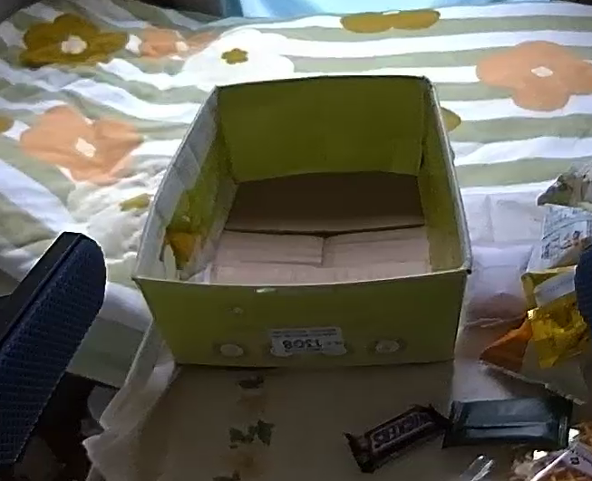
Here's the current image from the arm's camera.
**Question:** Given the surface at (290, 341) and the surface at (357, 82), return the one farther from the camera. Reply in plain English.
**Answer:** The surface at (357, 82) is the farther one.

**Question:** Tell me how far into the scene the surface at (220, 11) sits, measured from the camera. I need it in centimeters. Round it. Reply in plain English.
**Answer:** Close to 172 cm.

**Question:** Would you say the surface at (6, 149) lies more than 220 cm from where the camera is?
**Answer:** no

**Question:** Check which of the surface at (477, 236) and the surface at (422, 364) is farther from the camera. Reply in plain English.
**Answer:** It would be the surface at (477, 236).

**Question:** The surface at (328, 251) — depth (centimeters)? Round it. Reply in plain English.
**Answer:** Its depth is about 57 cm.

